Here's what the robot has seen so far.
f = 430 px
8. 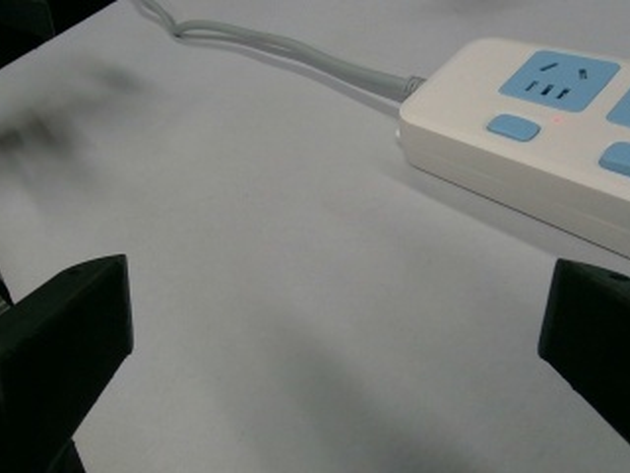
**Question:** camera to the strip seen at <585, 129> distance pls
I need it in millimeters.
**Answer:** 162 millimeters

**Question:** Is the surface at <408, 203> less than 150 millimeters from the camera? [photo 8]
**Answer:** No

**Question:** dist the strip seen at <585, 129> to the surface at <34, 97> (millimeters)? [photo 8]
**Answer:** 451 millimeters

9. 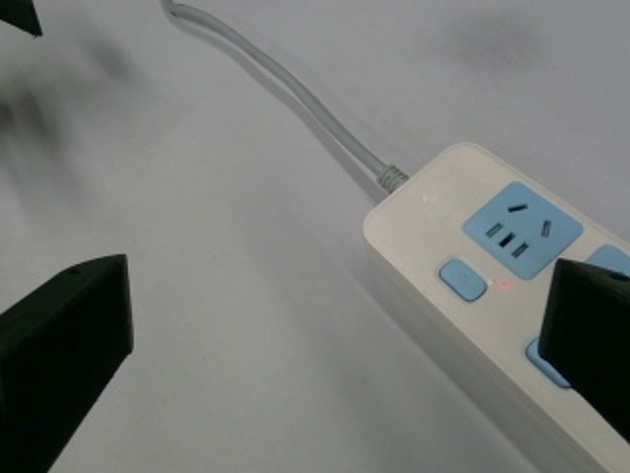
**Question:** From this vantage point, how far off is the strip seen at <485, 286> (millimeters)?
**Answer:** 173 millimeters

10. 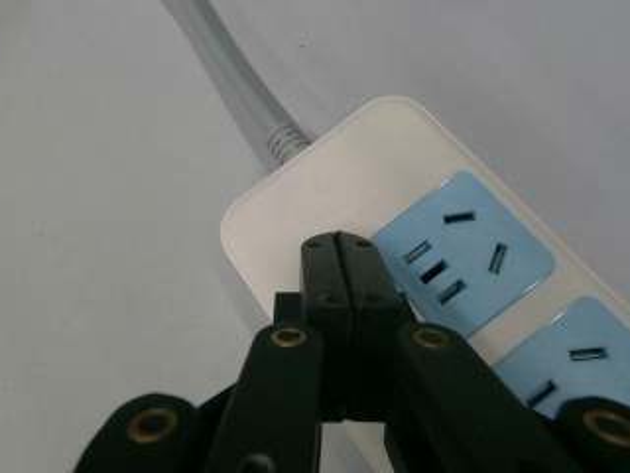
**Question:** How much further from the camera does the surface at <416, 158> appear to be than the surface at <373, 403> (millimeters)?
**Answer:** 42 millimeters

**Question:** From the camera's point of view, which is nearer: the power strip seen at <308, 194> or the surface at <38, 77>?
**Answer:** The power strip seen at <308, 194>

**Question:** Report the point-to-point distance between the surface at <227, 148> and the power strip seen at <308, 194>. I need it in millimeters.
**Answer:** 55 millimeters

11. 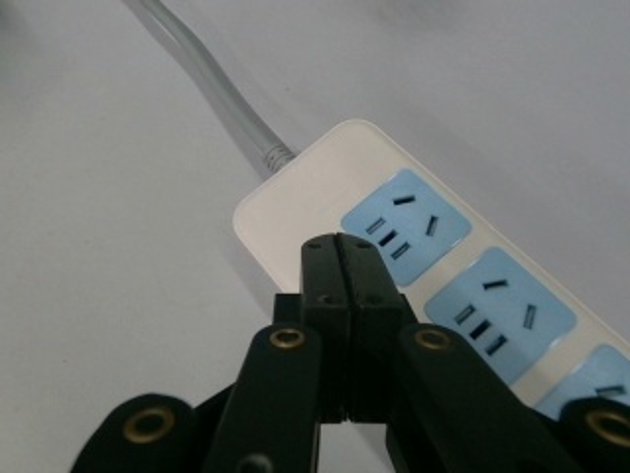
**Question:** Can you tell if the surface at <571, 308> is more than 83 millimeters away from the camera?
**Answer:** Yes

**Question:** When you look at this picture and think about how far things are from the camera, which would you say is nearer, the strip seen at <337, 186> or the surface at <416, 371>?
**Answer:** The surface at <416, 371>

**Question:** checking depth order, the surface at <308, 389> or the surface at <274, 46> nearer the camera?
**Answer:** The surface at <308, 389>

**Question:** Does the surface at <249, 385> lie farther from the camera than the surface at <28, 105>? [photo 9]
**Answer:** No

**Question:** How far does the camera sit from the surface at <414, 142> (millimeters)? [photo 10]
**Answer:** 121 millimeters

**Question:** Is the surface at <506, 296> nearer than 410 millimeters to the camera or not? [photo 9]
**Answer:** Yes

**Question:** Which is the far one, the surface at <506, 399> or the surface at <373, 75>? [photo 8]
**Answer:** The surface at <373, 75>

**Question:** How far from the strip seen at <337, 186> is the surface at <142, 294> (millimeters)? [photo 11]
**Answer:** 101 millimeters

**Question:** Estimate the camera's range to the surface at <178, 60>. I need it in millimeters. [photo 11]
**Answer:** 239 millimeters

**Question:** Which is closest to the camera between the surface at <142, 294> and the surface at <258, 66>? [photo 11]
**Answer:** The surface at <142, 294>

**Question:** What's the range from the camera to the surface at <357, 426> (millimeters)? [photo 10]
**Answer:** 82 millimeters

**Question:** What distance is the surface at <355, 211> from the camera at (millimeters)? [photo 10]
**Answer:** 117 millimeters

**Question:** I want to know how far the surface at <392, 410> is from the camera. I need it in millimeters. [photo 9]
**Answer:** 184 millimeters

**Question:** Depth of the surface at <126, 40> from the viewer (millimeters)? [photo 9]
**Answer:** 353 millimeters

